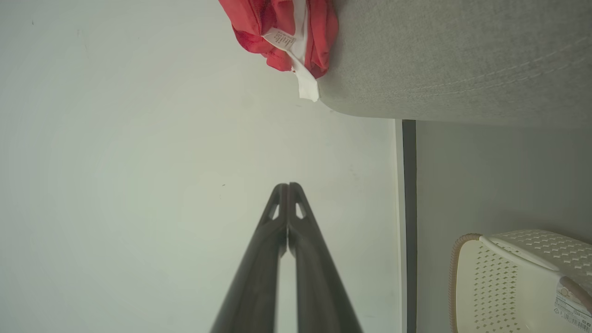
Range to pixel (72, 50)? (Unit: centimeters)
~47.0 cm
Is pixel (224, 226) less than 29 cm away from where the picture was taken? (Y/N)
N
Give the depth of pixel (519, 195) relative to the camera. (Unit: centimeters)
~39.1 cm
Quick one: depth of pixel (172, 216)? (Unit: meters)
~0.612 m
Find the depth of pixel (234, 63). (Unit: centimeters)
~54.4 cm
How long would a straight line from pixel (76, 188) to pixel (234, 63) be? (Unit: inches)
~19.9 in
